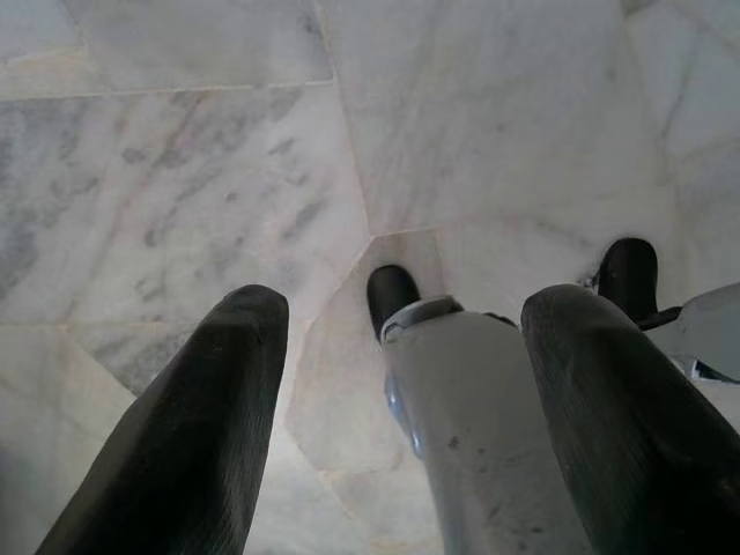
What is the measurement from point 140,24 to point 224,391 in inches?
27.69

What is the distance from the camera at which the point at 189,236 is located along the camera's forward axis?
0.63 m

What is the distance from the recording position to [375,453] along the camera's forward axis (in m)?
0.65

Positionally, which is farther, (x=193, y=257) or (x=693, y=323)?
(x=193, y=257)

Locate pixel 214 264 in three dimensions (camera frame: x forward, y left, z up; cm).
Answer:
(63.5, 21.3, 1.8)

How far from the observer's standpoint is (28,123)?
632 millimetres

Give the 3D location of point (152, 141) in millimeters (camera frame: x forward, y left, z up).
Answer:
(625, 294, 182)

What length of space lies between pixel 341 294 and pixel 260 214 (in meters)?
0.15

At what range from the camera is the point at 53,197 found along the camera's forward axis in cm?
64.0

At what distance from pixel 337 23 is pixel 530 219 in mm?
355

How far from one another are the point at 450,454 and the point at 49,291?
0.70 m

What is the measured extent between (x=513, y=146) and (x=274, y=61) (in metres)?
0.33

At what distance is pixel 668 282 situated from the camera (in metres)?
0.62

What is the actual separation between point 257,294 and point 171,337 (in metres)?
0.61

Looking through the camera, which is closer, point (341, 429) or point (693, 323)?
point (693, 323)

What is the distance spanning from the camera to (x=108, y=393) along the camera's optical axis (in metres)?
0.66

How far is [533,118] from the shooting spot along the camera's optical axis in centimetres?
60.7

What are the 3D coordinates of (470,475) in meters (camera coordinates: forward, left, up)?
(0.125, -0.026, -0.053)

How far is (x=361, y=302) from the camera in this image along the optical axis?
0.63 metres

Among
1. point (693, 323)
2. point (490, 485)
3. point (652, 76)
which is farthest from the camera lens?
point (652, 76)

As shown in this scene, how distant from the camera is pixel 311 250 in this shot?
0.63 meters

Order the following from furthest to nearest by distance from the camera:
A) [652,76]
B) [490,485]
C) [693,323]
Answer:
[652,76] → [693,323] → [490,485]

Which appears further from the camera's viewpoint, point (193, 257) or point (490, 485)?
point (193, 257)
